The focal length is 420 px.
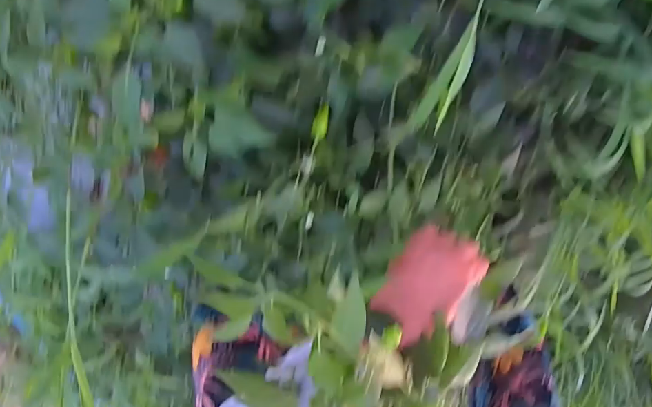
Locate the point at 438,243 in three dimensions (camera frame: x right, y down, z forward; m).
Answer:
(0.110, 0.040, 0.404)

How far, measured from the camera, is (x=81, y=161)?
43.4 cm

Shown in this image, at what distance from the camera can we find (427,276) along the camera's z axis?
0.381 metres

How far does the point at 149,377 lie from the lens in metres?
0.693

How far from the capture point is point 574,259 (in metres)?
0.541

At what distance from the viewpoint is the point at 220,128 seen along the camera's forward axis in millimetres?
366

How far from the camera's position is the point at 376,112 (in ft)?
1.573

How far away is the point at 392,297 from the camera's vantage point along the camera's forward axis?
377 millimetres

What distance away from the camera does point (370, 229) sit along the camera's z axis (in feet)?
1.714

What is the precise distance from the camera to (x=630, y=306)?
83.9cm
